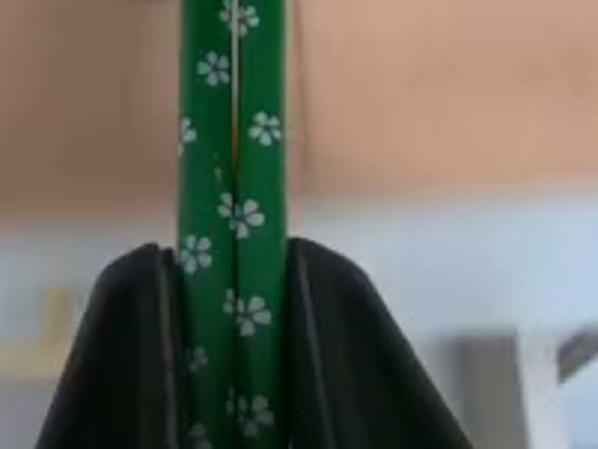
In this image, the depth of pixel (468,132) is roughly 26.3 cm.
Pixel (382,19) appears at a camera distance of 27.4 cm.
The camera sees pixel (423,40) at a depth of 27.1 cm.
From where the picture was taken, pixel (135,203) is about 25.7 cm away.
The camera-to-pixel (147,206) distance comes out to 25.7 cm.
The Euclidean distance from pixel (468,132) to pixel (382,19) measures 4.0 cm.
